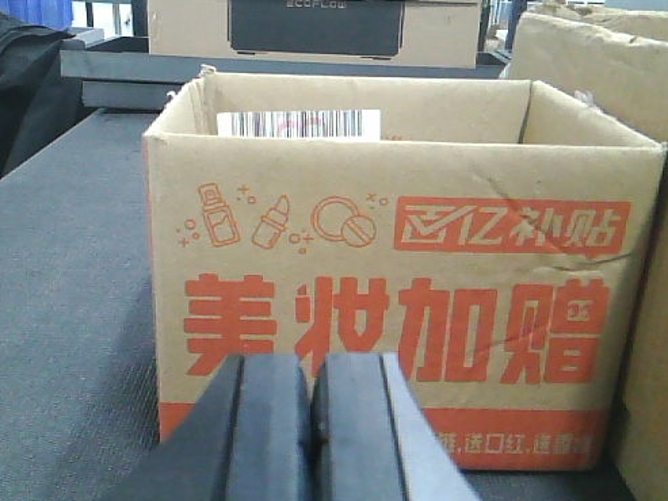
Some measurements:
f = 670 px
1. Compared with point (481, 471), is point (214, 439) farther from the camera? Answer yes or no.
no
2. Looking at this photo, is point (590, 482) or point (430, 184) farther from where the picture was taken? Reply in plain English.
Point (590, 482) is the more distant one.
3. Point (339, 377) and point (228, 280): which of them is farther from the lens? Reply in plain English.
Farther: point (228, 280)
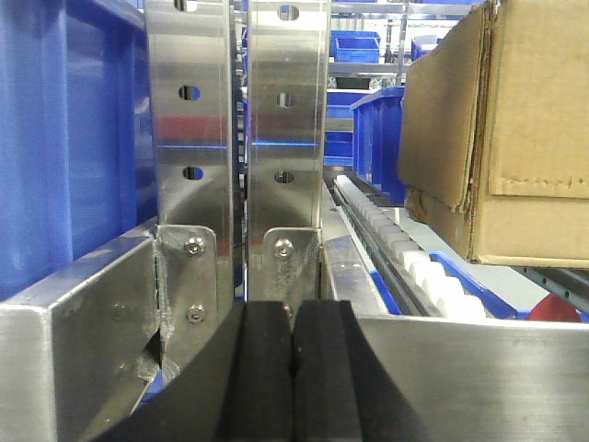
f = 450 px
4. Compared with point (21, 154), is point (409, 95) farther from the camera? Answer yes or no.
yes
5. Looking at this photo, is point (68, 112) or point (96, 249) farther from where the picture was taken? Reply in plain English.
Point (96, 249) is the more distant one.
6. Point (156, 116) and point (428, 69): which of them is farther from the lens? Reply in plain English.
Farther: point (428, 69)
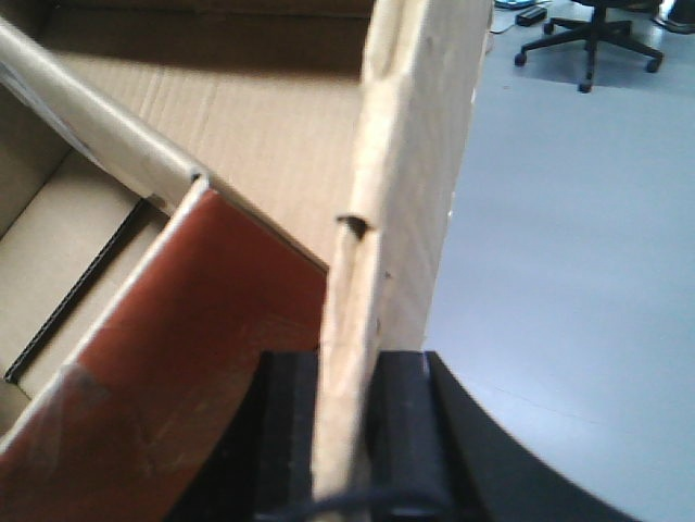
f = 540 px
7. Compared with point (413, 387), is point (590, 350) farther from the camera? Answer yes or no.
yes
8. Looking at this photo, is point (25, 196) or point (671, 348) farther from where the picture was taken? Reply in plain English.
Point (671, 348) is the more distant one.
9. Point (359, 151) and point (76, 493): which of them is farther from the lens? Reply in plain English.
Farther: point (76, 493)
